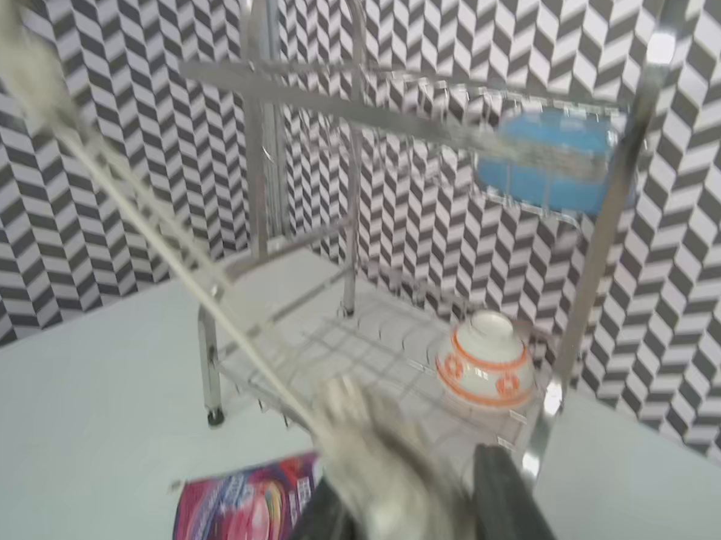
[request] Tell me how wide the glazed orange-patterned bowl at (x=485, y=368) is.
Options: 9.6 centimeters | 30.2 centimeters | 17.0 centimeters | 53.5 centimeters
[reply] 9.6 centimeters
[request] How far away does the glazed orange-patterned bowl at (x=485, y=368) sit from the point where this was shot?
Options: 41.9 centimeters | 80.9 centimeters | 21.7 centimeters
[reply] 41.9 centimeters
